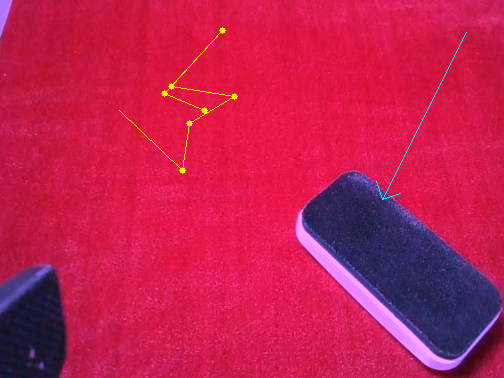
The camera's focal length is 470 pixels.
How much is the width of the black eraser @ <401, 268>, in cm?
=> 7.0 centimetres
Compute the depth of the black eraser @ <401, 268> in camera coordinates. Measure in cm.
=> 31.5 centimetres
